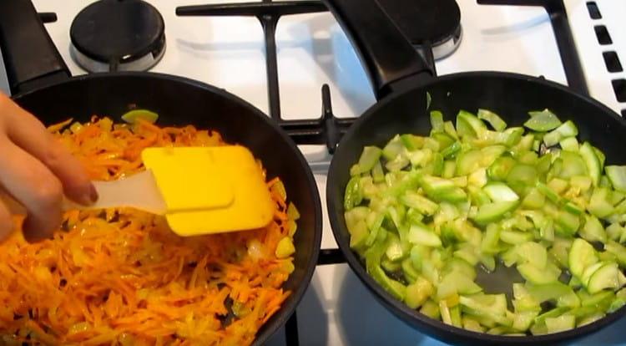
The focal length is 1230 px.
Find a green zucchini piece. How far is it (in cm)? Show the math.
Position in the image: (494, 211)
Edges: (473, 219), (518, 201)
Size in the image = √((518 - 473)² + (219 - 201)²) = 48 px
Real size ≈ 3.4 cm
Distance from the camera = focal length · real size / size in the image = 1230 · 3.4 / 48 = 87.1 cm
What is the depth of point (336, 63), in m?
1.009
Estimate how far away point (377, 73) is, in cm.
91.0
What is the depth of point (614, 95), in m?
0.976
